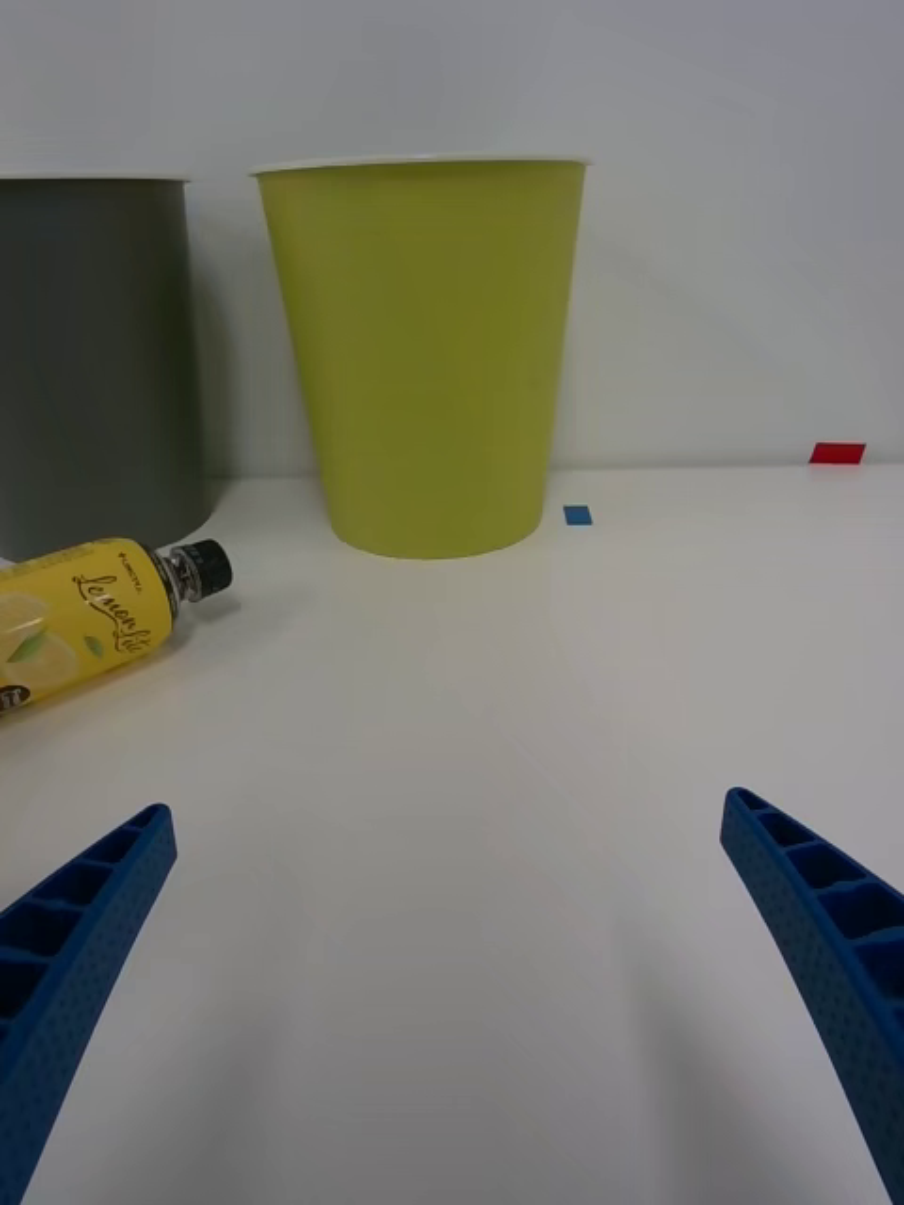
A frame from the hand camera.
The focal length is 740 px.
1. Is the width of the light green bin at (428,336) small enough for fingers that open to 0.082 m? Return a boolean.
False
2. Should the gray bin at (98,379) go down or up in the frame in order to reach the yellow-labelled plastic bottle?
Down.
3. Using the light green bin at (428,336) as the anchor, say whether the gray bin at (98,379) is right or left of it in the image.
Left.
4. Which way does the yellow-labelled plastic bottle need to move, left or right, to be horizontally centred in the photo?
Right.
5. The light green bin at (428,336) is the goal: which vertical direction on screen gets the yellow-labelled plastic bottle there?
Up.
